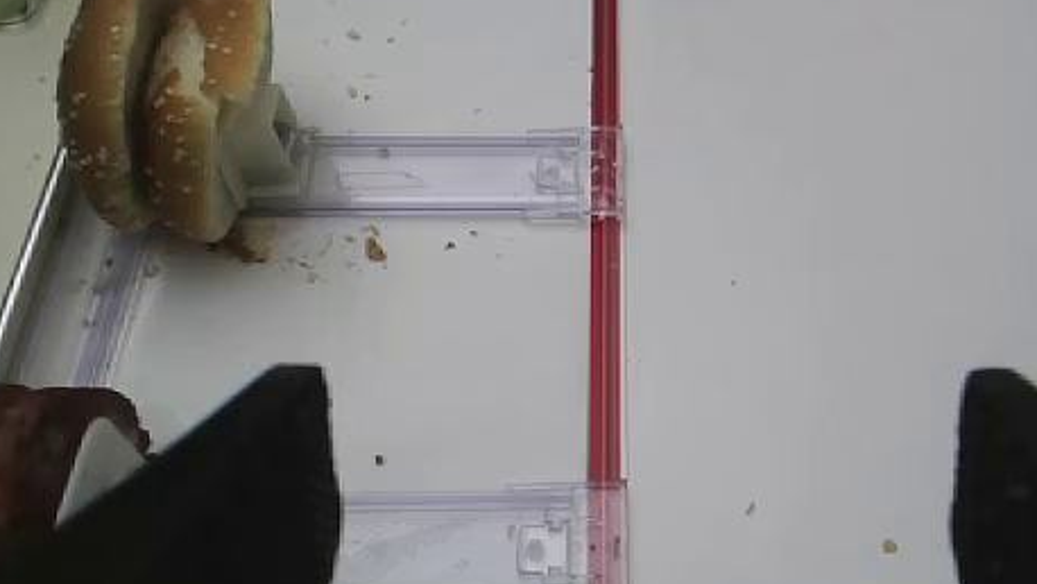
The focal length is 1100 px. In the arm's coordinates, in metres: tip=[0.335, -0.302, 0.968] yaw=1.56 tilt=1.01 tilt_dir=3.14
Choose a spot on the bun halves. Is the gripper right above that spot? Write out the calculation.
Bun halves: pixel (164, 91)
Going straight down, the gripper lands: below the image
Offset right in the image ≈ -0.143 m
Offset up in the image ≈ 0.162 m
Image right, in the arm's axes = (cos(yaw), sin(yaw)) = (cos(1.56), sin(1.56)) = (0.011, 1.000)
Image up, in the arm's axes = (-sin(yaw), cos(yaw)) = (-1.000, 0.011)
Move = offset right × image right + offset up × image up = -0.143 × (0.011, 1.000) + 0.162 × (-1.000, 0.011) = (-0.164, -0.141) m
Target = tip + move = (0.335, -0.302) + (-0.164, -0.141) = (0.171, -0.443) m
Distance to move = √((-0.164)² + (-0.141)²) = 0.216 m
Lined up (within 0.02 m)? 0.216 ≥ 0.02, so no
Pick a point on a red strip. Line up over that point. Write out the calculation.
Red strip: pixel (603, 207)
Going straight down, the gripper lands: below the image
Offset right in the image ≈ -0.017 m
Offset up in the image ≈ 0.174 m
Image right, in the arm's axes = (cos(yaw), sin(yaw)) = (cos(1.56), sin(1.56)) = (0.011, 1.000)
Image up, in the arm's axes = (-sin(yaw), cos(yaw)) = (-1.000, 0.011)
Move = offset right × image right + offset up × image up = -0.017 × (0.011, 1.000) + 0.174 × (-1.000, 0.011) = (-0.174, -0.015) m
Target = tip + move = (0.335, -0.302) + (-0.174, -0.015) = (0.161, -0.317) m
Distance to move = √((-0.174)² + (-0.015)²) = 0.175 m
Lined up before moving (within 0.02 m)? 0.175 ≥ 0.02, so no
